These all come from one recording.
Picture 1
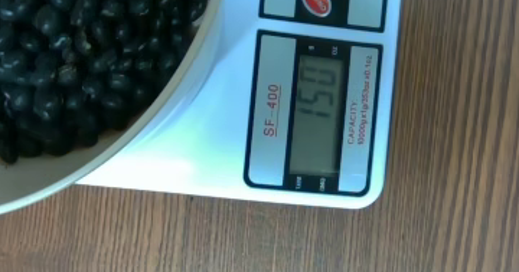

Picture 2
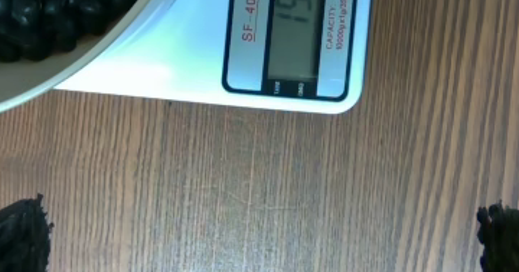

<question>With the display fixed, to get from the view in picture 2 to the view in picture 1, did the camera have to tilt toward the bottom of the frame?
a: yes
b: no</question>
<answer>b</answer>
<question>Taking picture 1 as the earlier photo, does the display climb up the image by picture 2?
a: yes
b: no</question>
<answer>a</answer>
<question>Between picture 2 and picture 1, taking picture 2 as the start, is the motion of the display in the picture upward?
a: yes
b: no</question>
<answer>b</answer>
